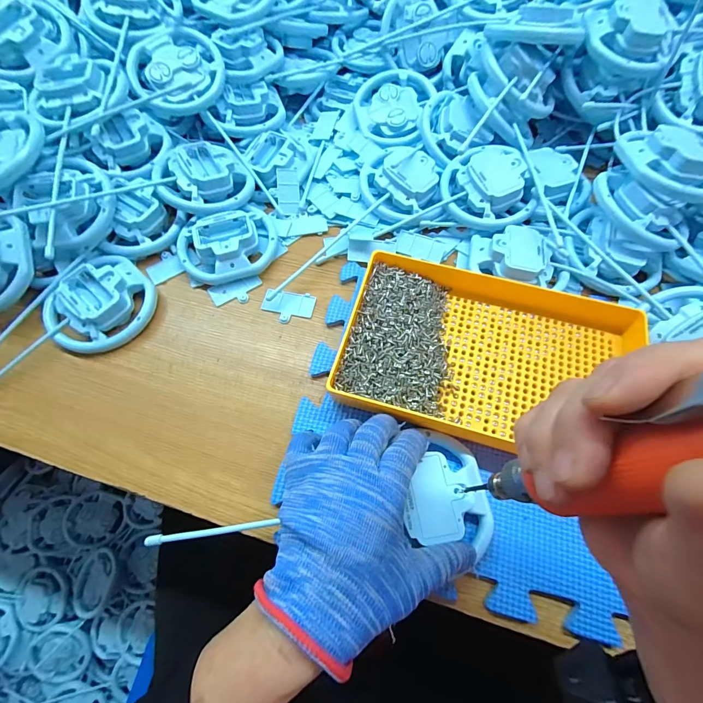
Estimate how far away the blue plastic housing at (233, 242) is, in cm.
38.4
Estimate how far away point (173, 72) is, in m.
0.40
